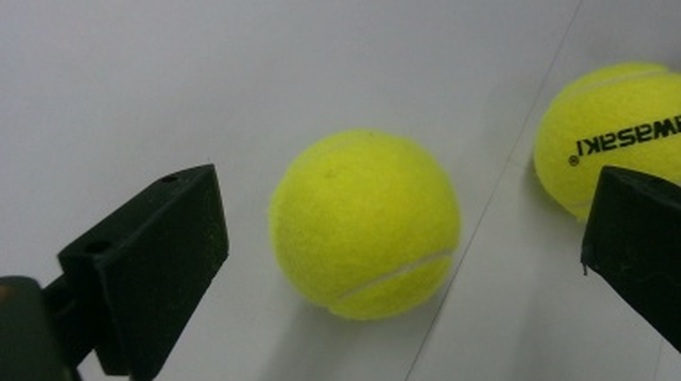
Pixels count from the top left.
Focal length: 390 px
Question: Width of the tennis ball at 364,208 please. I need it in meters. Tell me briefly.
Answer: To fit around the tennis ball at 364,208, the fingers should spread 0.060 metres.

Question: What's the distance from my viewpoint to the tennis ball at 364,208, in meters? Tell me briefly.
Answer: The tennis ball at 364,208 sits 0.110 metres from the camera.

